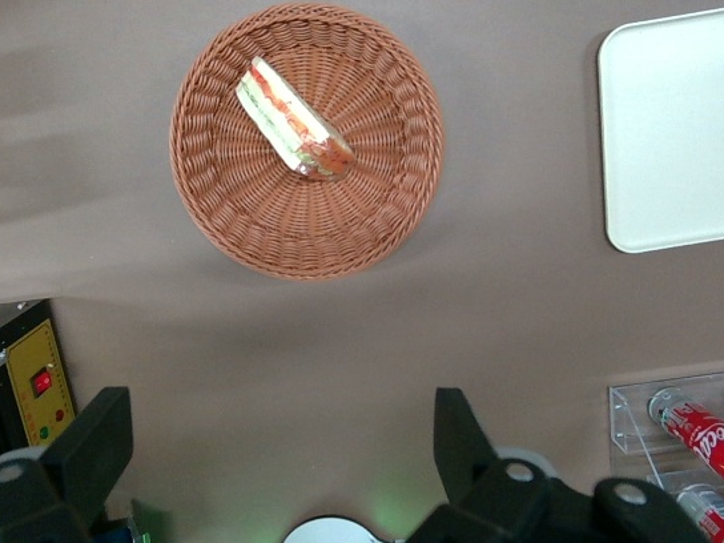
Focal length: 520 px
[request] In a selfie-style mirrored version of this photo, is the cream tray at x=682, y=131 on the right side?
[reply] No.
[request] If you rescaled a life-size picture of the round reddish-brown basket at x=217, y=184 to the real size of the sandwich, would it get bigger?
[reply] No.
[request] Which image direction, right or left, takes a centred tool toward the round reddish-brown basket at x=217, y=184?
[reply] Left.
[request] Sweeping sideways from the photo's centre, which direction gets you to the edge without ever passing the cream tray at x=682, y=131, right or left?
[reply] Left.
